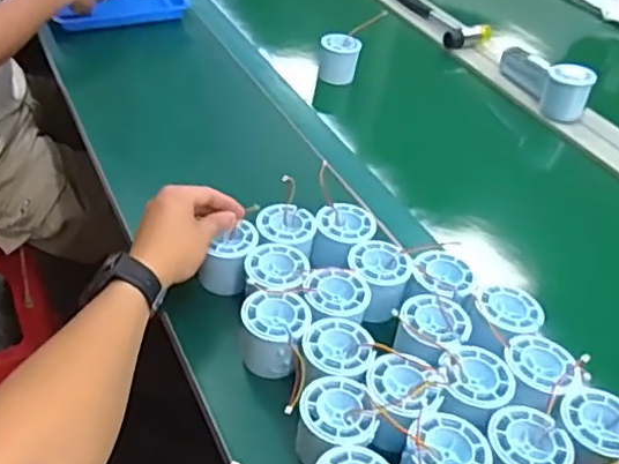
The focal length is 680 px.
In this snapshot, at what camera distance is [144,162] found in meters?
0.905

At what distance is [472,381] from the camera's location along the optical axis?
527 mm

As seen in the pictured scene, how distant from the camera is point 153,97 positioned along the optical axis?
96.3 cm

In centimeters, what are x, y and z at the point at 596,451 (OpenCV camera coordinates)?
(19.3, 15.0, 49.5)

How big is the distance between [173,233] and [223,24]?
65.1 centimetres

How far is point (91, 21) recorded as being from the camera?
992 mm

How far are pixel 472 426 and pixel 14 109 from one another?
873mm

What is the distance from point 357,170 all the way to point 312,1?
1276mm

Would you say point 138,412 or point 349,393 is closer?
point 349,393

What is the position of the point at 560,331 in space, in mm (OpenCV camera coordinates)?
(404, 163, 1174)

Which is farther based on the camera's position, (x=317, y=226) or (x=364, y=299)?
(x=317, y=226)

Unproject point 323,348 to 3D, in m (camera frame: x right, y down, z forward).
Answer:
(0.010, 0.089, 0.531)

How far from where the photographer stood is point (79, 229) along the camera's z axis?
3.445 feet

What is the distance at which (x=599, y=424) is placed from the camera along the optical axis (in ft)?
1.703

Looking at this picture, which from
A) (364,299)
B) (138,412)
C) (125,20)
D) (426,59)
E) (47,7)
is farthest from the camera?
(426,59)

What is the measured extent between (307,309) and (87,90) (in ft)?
1.853

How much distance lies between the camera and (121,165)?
2.933 ft

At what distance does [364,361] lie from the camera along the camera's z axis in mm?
526

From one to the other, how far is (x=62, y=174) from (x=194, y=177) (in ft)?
0.891

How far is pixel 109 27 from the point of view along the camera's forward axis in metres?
1.003

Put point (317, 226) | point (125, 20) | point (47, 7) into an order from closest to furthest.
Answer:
point (317, 226)
point (47, 7)
point (125, 20)

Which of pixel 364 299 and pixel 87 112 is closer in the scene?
pixel 364 299

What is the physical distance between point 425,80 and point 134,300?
1518 mm
